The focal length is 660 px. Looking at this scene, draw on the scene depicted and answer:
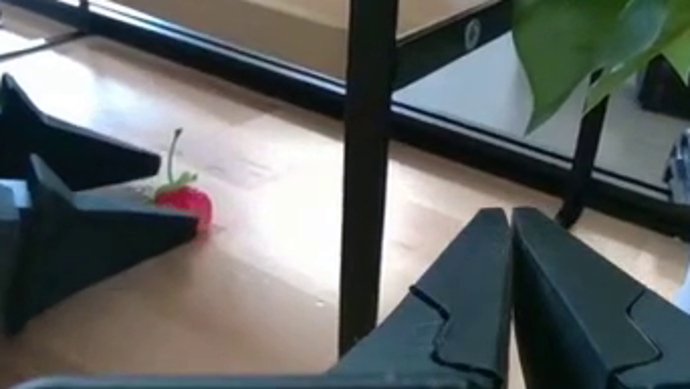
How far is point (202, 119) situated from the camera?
0.42 m

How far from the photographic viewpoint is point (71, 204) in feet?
0.86

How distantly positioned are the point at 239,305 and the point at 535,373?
0.20 m

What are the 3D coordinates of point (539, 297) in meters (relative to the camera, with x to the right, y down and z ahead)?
(0.026, 0.014, 0.085)

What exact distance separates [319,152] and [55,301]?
164 mm

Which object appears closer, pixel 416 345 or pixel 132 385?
pixel 132 385

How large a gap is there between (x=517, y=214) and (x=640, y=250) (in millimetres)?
237

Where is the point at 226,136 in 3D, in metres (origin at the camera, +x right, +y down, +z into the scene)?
(-0.068, -0.036, 0.407)

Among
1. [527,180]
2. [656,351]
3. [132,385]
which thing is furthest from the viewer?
[527,180]

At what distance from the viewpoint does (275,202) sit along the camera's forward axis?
0.34 m

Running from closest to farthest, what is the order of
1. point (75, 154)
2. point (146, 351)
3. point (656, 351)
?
point (656, 351) < point (146, 351) < point (75, 154)

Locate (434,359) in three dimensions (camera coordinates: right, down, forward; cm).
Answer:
(0.9, 1.5, 6.1)

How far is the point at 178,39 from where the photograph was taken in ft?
1.63

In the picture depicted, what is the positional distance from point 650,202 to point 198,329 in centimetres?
22.3

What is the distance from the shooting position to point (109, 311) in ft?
0.92

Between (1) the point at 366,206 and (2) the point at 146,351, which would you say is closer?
(1) the point at 366,206

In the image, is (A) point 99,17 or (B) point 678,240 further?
(A) point 99,17

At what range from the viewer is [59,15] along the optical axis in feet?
1.86

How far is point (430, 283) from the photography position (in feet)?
0.26

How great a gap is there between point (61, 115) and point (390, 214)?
0.22m

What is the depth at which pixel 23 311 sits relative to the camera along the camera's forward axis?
24.6cm

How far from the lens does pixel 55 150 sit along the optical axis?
13.00 inches

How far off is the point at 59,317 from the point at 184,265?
5.0 centimetres
